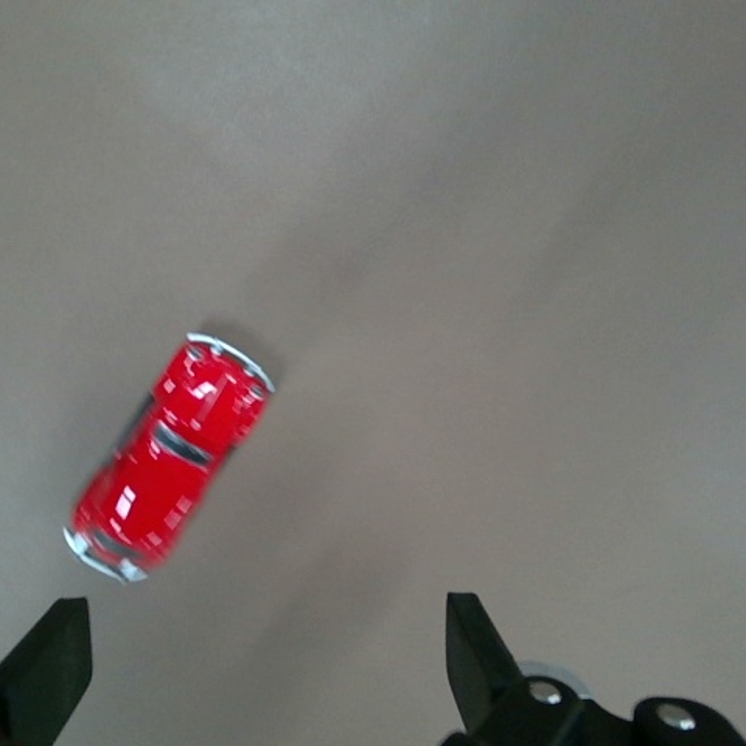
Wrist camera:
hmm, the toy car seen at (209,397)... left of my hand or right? Left
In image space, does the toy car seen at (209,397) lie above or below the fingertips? Above
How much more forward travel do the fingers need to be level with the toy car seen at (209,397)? Roughly 9 cm
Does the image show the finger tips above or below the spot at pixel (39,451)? Below
